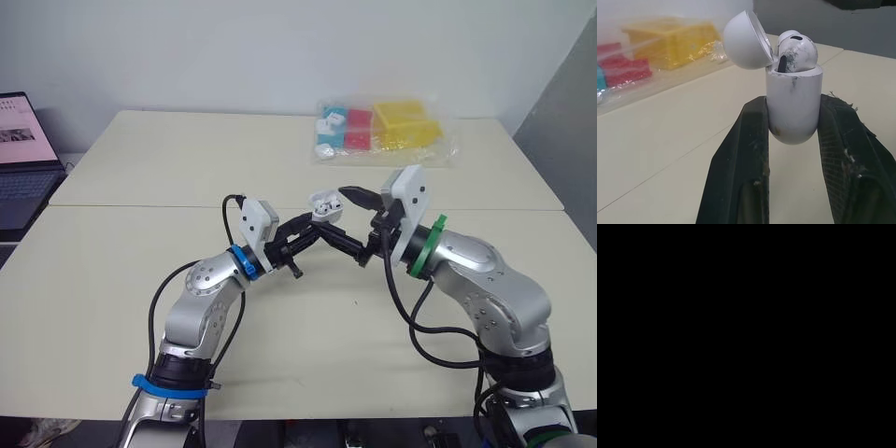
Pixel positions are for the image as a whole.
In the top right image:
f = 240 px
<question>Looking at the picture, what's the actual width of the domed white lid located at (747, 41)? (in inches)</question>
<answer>Approximately 0.6 in.</answer>
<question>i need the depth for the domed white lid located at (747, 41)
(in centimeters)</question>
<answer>7.9 cm.</answer>
